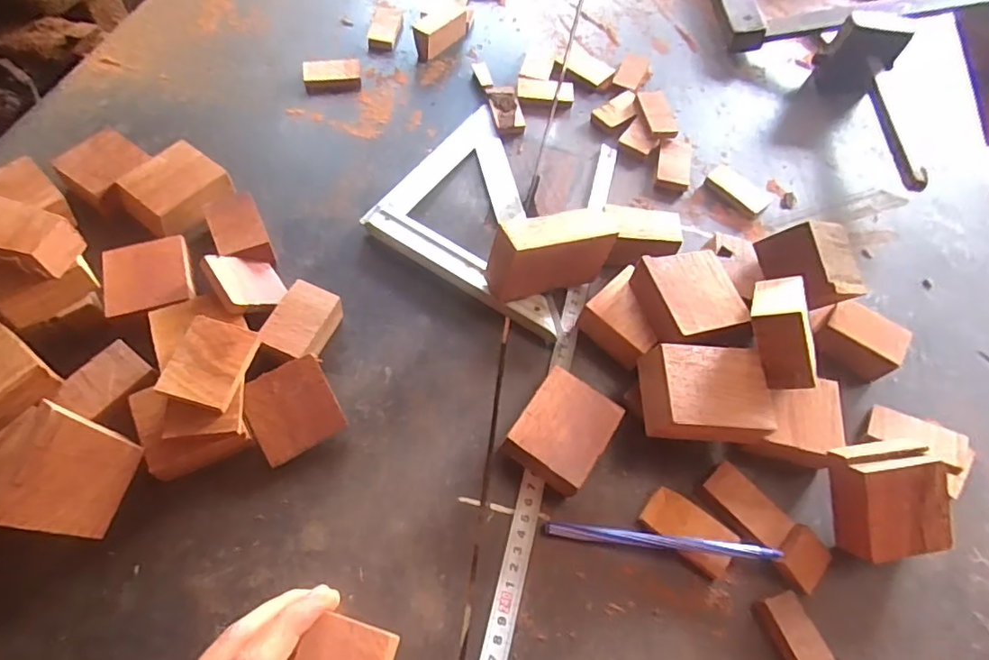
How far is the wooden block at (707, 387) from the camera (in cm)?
35.2
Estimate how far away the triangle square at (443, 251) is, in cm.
46.6
